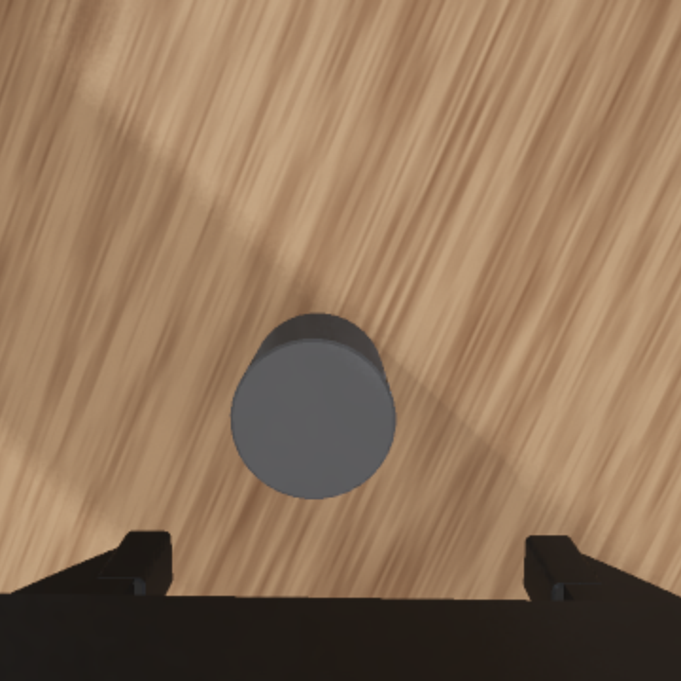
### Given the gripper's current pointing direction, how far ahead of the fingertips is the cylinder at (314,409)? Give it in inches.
1.9 inches

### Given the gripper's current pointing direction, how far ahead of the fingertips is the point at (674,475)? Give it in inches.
4.0 inches

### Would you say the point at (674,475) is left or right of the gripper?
right

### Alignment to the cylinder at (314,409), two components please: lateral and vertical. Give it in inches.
left by 0.3 inches / up by 0.7 inches

